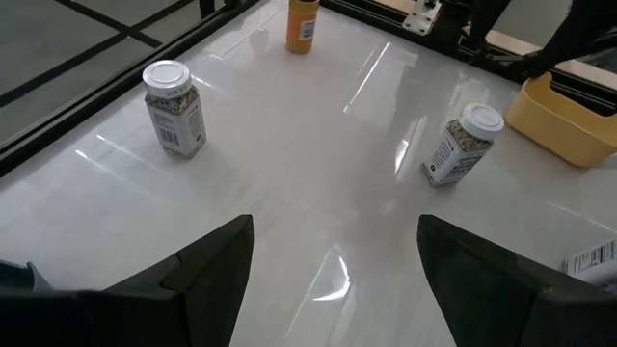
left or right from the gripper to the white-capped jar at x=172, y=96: Left.
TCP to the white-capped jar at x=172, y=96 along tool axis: 21.8 cm.
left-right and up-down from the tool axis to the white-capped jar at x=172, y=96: Left: 14.7 cm, up: 2.5 cm.
